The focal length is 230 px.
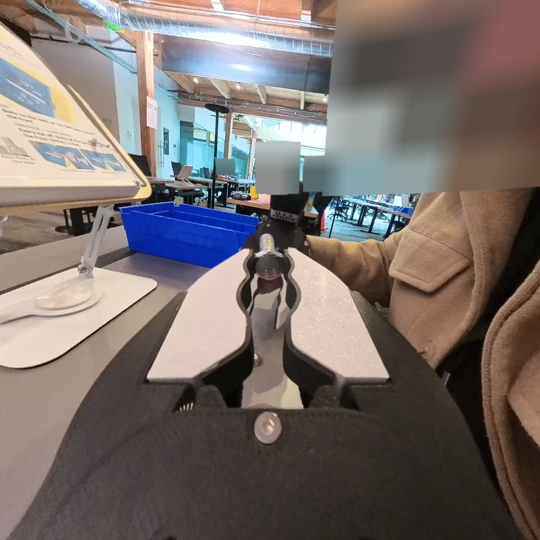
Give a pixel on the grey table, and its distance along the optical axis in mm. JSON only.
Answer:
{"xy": [163, 271], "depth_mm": 482}

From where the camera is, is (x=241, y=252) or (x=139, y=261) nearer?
(x=241, y=252)

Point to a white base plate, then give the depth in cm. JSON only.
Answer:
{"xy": [73, 295], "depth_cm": 34.0}

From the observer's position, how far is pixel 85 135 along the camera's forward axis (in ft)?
1.13

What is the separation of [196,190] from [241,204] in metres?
2.46

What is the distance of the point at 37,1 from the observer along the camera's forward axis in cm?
339.7

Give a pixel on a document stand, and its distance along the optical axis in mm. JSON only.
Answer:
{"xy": [58, 140], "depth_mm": 296}

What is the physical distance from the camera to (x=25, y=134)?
0.854ft

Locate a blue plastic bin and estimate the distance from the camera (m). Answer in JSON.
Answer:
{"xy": [187, 230], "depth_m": 0.500}

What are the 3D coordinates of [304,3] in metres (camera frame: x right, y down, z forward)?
(0.440, -3.400, 2.891)

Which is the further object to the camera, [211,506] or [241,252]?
[241,252]

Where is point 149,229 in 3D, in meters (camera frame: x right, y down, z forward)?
(-0.275, -0.092, 0.519)

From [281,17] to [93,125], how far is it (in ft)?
14.63

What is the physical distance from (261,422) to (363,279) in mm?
410

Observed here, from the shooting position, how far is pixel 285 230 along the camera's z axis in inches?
12.96

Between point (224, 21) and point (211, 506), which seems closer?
point (211, 506)

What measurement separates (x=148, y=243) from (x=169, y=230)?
0.246ft

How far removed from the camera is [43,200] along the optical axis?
23.5 centimetres

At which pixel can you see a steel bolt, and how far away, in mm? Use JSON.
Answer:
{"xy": [268, 264], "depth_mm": 125}

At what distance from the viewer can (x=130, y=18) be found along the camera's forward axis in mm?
3109

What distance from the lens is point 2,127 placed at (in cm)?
24.2

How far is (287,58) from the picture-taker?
3.59m
